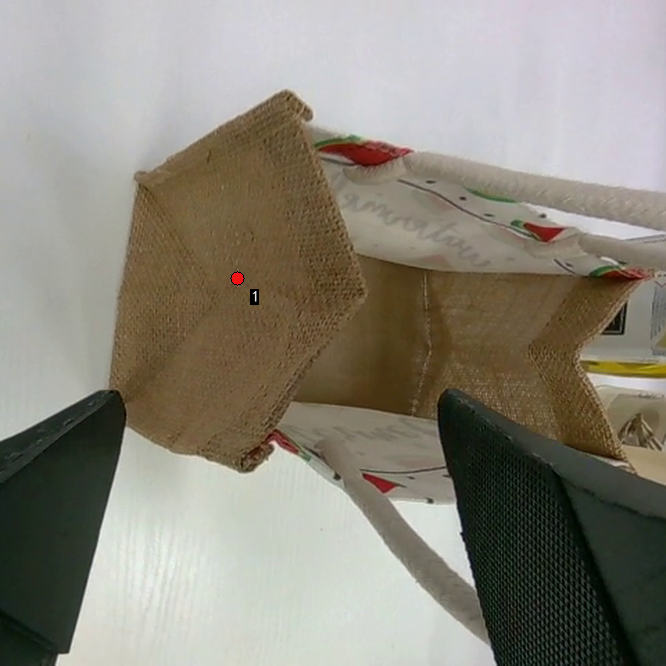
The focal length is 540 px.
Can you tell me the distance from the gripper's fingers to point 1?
Distance from the fingertips to point 1: 8.9 centimeters.
